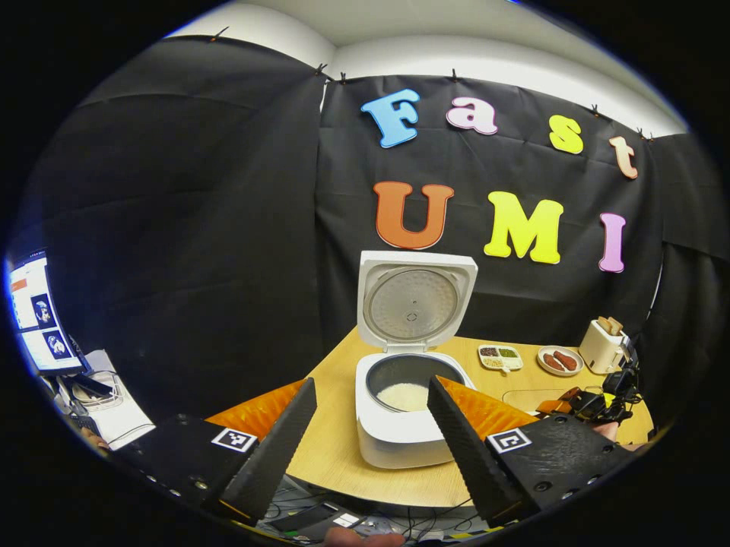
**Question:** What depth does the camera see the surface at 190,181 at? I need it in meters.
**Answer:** About 0.518 m.

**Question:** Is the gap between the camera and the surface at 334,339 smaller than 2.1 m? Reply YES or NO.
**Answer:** YES.

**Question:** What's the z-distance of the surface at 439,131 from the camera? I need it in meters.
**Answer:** About 0.780 m.

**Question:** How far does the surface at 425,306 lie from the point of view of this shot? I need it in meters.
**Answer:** About 0.463 m.

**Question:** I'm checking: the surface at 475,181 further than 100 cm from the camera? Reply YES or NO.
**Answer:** NO.

